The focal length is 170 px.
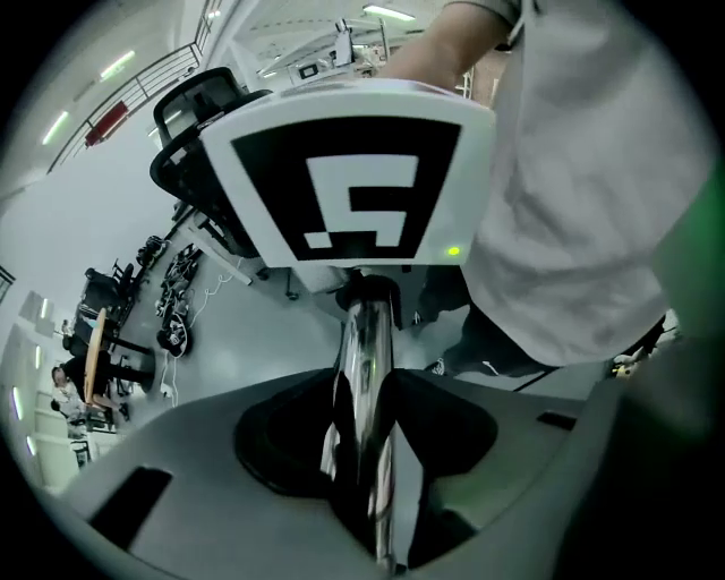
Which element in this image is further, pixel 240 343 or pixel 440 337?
pixel 240 343

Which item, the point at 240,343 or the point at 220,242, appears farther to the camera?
the point at 240,343

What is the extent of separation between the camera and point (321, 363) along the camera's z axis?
3.187 feet

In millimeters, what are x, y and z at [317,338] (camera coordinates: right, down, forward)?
(-283, 330, 1048)

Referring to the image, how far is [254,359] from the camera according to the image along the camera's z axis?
1.034 m

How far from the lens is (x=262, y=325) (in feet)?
3.760

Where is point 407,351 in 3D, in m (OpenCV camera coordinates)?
(0.258, 0.376, 0.934)

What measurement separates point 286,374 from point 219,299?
1032mm

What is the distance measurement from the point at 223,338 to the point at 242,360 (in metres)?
0.311

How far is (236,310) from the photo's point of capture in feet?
4.078

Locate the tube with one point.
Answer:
(363, 374)

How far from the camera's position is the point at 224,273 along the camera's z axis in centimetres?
147.7

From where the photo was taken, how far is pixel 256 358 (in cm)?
103.5

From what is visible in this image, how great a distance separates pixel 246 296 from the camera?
50.94 inches

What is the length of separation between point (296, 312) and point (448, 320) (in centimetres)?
100.3

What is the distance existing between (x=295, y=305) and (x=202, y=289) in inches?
49.93

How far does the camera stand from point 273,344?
3.497 ft

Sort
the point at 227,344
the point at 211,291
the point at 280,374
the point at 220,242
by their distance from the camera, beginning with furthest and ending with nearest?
the point at 211,291
the point at 227,344
the point at 280,374
the point at 220,242
